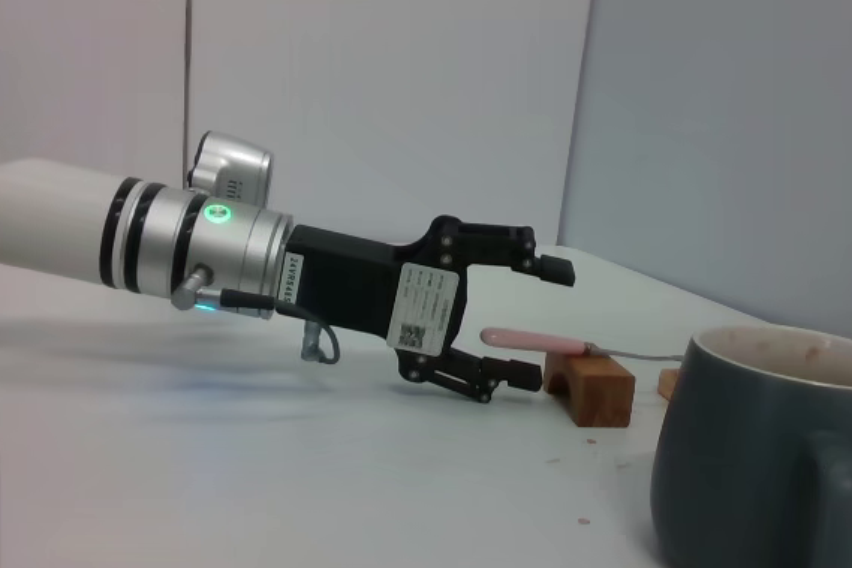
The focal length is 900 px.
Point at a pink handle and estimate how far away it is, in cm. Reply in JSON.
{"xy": [496, 336], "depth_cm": 49.1}
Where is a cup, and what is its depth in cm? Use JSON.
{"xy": [782, 481], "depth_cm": 30.3}
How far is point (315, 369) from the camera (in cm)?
53.0
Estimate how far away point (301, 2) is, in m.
0.84
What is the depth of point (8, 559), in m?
0.31
